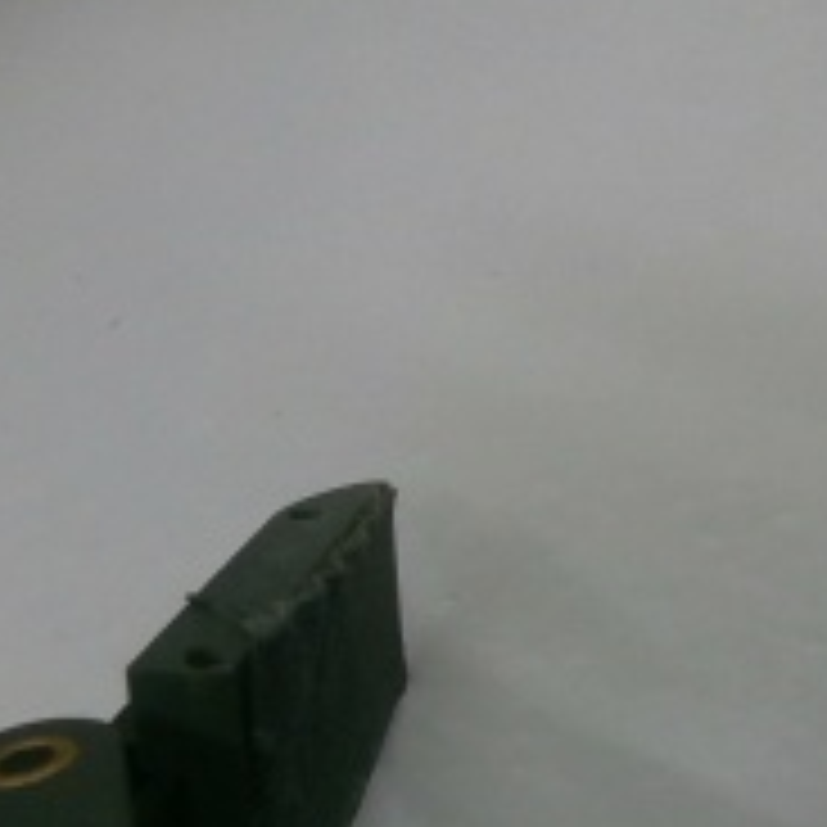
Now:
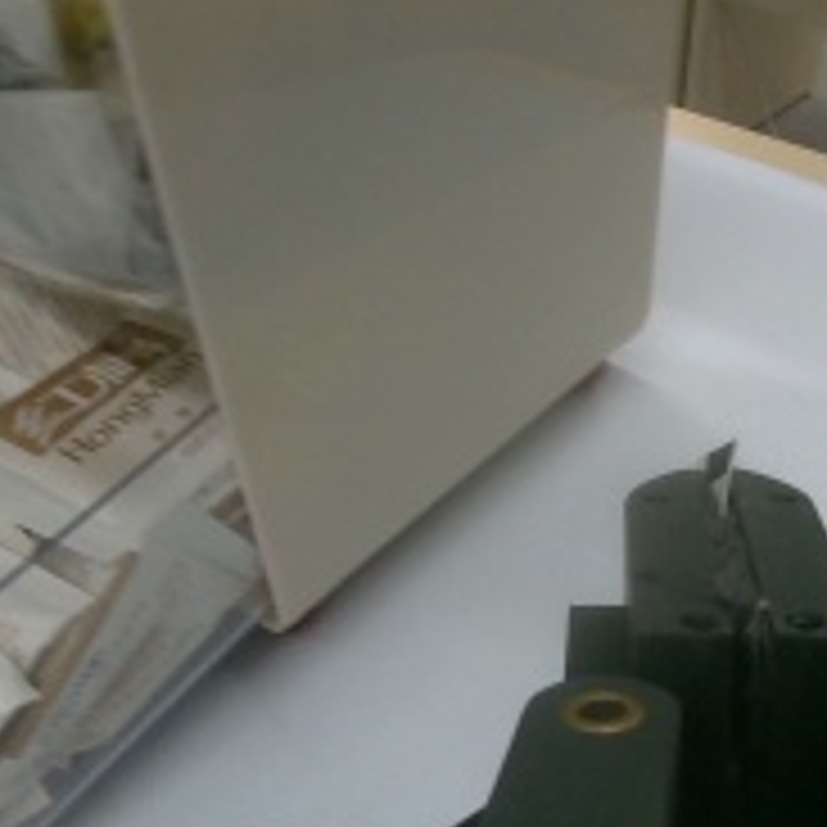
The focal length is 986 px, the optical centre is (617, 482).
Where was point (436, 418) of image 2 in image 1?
out of view
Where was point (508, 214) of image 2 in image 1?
out of view
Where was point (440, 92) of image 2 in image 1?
out of view
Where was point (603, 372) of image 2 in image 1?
out of view
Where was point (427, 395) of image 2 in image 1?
out of view
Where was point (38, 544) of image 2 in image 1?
out of view
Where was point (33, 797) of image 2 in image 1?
out of view
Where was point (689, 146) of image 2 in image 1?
out of view
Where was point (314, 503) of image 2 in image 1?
out of view
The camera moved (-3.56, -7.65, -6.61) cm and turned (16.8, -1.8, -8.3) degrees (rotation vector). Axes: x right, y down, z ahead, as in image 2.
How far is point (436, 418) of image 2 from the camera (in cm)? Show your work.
Same point in image 1: out of view, so can't triangulate
Depth ≈ 23.6 cm
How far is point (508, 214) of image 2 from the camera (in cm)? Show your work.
Same point in image 1: out of view, so can't triangulate
Depth ≈ 22.5 cm
